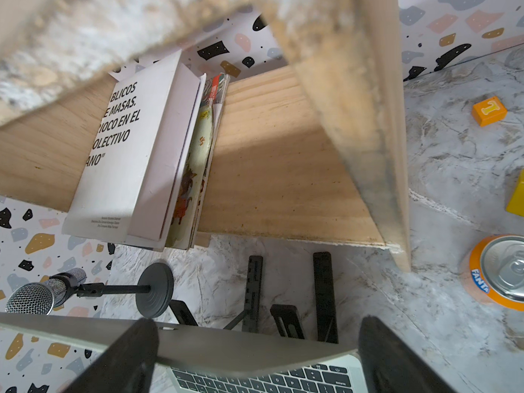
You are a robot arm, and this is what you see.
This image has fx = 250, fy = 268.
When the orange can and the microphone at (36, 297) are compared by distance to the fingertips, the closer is the orange can.
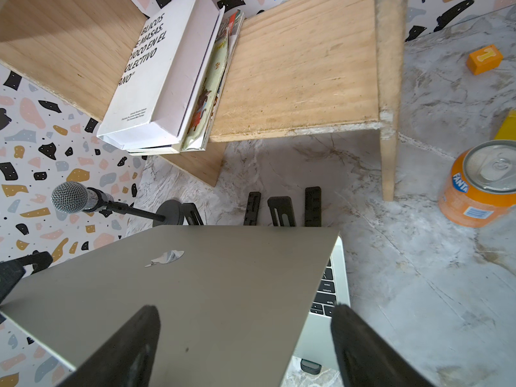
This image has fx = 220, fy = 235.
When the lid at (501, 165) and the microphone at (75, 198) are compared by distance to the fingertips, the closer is the lid.
